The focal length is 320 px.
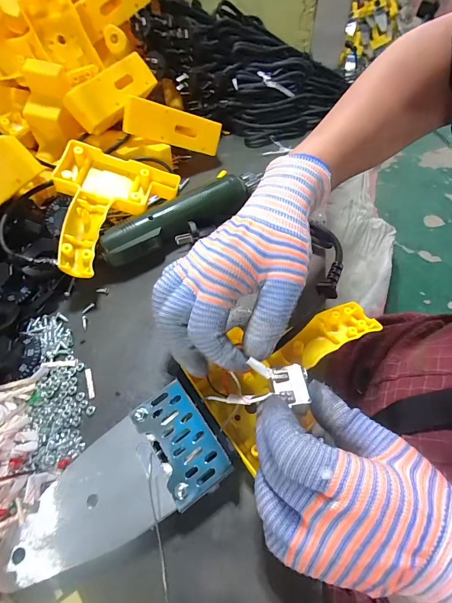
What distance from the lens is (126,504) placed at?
8.38 inches

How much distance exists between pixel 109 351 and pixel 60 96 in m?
0.341

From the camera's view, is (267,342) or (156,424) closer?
(267,342)

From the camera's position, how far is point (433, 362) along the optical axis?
0.310 meters

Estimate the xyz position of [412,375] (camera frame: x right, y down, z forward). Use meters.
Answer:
(0.188, 0.074, 0.320)

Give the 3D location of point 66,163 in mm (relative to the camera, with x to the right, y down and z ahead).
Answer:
(-186, -162, 372)

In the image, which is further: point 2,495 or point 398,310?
point 398,310

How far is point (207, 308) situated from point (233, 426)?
0.113 meters

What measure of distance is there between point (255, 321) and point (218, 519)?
139mm

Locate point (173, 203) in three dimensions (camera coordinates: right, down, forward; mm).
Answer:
(-60, -111, 362)

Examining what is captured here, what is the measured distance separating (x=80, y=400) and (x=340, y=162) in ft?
0.924

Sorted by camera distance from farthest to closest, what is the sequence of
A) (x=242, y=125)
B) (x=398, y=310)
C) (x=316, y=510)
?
(x=398, y=310), (x=242, y=125), (x=316, y=510)

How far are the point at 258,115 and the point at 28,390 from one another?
0.489 metres

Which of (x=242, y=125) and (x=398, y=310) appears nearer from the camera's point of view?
(x=242, y=125)

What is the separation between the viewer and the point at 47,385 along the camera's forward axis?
278 mm

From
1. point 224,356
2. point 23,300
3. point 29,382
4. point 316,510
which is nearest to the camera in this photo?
point 316,510

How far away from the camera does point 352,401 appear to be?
0.395 meters

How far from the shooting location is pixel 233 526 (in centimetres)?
21.5

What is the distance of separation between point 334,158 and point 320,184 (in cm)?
2.6

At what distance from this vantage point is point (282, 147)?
480 mm

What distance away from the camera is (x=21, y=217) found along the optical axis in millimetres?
345

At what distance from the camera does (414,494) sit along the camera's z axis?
156mm

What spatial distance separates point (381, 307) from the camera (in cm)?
104.5
